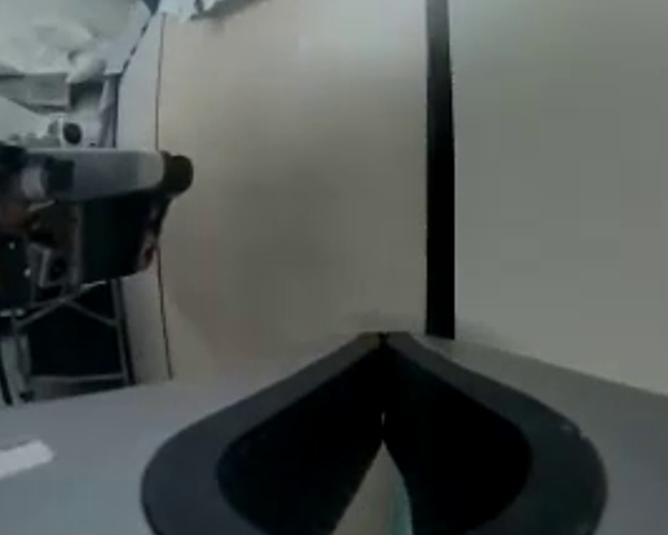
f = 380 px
<question>In three-dimensional space, how far apart are point 480,162 and the handle near 435,71, in millimetres?</question>
<answer>~59 millimetres</answer>
<question>What's the camera depth reading for the handle near 435,71, in millimetres?</question>
<answer>Estimated at 181 millimetres.</answer>
<question>How far away does point 111,41 sit from the point where this was shot, in millimetres?</question>
<answer>Around 2085 millimetres.</answer>
<question>Please determine whether point 209,184 is closer to the camera than point 621,239. Write 1 for yes and 0 for no.</question>
<answer>0</answer>
<question>Can you tell how much farther the camera is from point 277,207 than from point 541,184, in millimetres?</question>
<answer>Point 277,207 is 237 millimetres farther back.</answer>
